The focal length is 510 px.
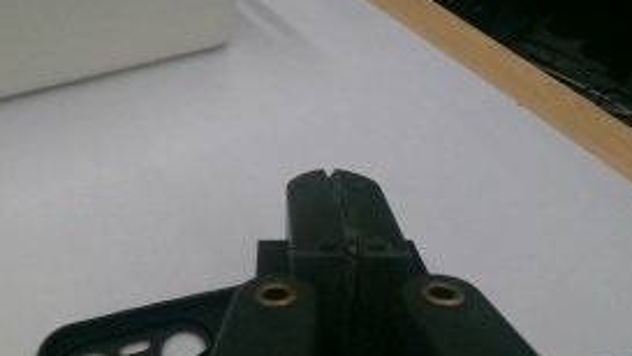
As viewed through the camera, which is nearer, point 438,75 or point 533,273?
point 533,273

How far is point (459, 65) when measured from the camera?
38.5 cm

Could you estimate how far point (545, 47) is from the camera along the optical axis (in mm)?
1943

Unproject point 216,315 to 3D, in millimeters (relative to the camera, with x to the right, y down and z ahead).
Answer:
(-41, 57, 205)

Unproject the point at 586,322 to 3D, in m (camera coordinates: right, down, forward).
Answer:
(0.129, 0.069, 0.247)

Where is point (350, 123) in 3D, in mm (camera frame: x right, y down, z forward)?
(21, -33, 313)

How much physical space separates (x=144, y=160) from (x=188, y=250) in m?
0.061

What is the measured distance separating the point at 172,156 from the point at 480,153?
18.6 centimetres

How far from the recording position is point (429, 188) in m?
0.289

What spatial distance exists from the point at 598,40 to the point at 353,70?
1.843 metres

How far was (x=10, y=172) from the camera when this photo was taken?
0.770 feet

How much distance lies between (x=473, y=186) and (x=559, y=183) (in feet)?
0.193

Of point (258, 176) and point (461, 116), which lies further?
point (461, 116)

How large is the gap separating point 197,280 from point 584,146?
0.295m

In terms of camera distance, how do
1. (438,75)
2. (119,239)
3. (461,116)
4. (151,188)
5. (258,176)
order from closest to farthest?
(119,239), (151,188), (258,176), (461,116), (438,75)

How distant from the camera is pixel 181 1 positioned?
28.8 cm

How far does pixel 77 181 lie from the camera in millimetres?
240

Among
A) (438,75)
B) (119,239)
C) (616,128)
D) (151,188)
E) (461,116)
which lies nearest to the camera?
(119,239)

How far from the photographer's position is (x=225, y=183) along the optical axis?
10.17 inches

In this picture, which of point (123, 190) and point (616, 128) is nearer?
point (123, 190)

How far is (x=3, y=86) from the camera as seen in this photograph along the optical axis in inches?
10.08

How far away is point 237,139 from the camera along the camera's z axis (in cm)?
28.2

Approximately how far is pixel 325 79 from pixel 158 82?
0.356 ft
